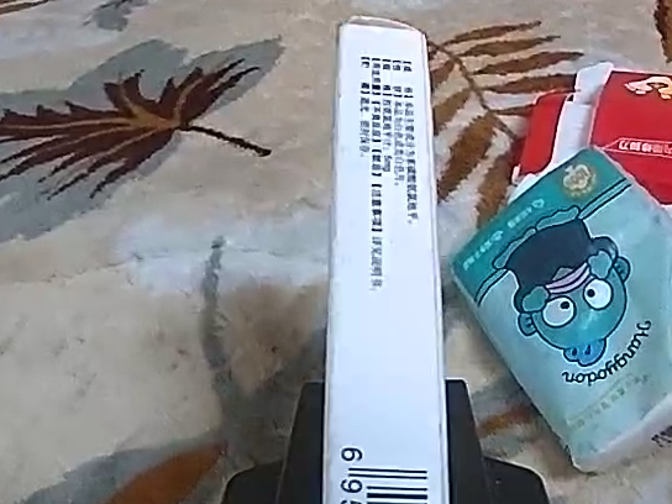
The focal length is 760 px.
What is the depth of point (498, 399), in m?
0.19
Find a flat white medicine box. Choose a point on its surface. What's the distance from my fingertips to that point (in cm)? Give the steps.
Where the fingertips would meet: pixel (383, 407), depth ≈ 13.1 cm
Flat white medicine box: pixel (382, 374), depth ≈ 8.6 cm
Forward = object depth − fingertip depth = 8.6 − 13.1 = -4.5 cm
Right of the fingertips ≈ 0.0 cm
Down from the fingertips ≈ -1.6 cm
Distance = √(forward² + right² + down²) = √((-4.5)² + 0.0² + (-1.6)²) = 4.8 cm
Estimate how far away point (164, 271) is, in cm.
21.4
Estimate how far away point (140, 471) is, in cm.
16.7
